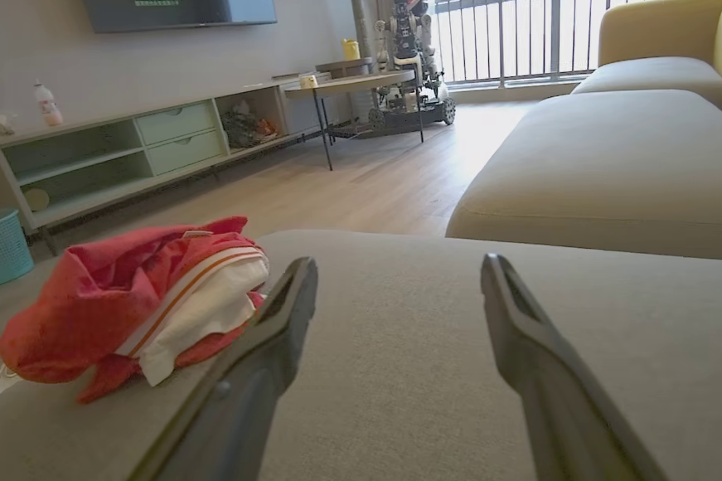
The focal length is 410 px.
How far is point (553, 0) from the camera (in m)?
3.036
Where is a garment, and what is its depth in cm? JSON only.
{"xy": [133, 299], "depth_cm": 30.2}
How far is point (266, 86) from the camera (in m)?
2.394
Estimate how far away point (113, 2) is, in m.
1.885
